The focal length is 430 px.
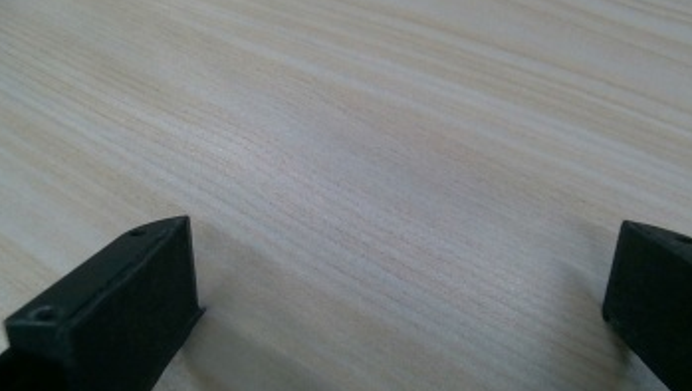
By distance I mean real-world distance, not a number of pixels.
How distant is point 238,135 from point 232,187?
1.8 centimetres

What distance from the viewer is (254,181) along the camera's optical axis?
125mm

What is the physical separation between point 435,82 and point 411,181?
0.125ft

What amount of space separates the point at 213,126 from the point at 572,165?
109 millimetres

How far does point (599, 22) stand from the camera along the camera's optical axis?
0.15 metres

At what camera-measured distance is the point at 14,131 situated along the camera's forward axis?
0.14m

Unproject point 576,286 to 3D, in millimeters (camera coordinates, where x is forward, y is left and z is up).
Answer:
(108, -59, -23)

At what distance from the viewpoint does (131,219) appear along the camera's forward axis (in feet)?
0.40

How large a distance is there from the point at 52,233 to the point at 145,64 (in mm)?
64

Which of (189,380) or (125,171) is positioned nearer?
(189,380)

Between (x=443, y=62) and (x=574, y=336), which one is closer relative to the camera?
(x=574, y=336)

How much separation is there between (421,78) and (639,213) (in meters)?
0.07

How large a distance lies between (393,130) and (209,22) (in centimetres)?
8.1

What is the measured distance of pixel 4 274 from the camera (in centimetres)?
11.6

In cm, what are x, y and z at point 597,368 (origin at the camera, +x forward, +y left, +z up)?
(9.8, -5.9, -4.0)

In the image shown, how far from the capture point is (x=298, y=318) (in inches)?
4.19

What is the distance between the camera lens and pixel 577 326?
0.10 metres

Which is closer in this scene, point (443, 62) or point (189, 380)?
point (189, 380)

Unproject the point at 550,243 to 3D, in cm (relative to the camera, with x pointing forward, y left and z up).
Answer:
(11.3, -5.5, -1.3)

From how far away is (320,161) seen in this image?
128 millimetres

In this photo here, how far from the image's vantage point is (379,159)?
127 mm
